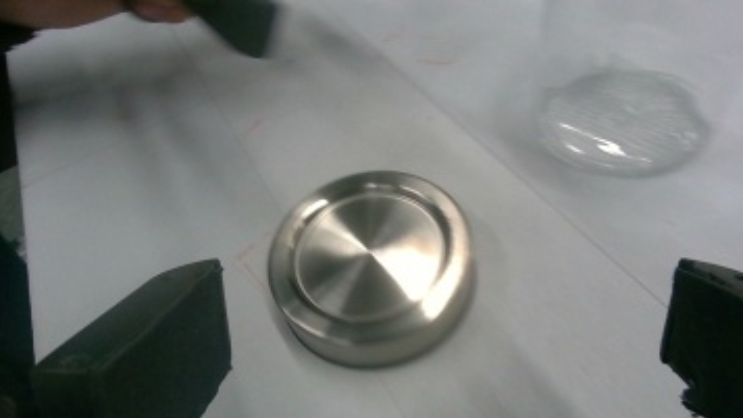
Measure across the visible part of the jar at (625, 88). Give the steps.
Real size ≈ 8.6 cm
Edge pixels: (540, 88), (735, 88)
Size in pixels = 735 − 540 = 195 px
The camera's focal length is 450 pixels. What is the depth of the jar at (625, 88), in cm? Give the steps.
Depth = focal length × real size ÷ size in pixels = 450 × 8.6 ÷ 195 = 19.8 cm
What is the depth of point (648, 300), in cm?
15.3
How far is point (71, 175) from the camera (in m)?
0.229
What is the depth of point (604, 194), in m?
0.180
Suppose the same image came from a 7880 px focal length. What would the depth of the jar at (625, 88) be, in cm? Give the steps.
Depth = focal length × real size ÷ size in pixels = 7880 × 8.6 ÷ 195 = 347.5 cm
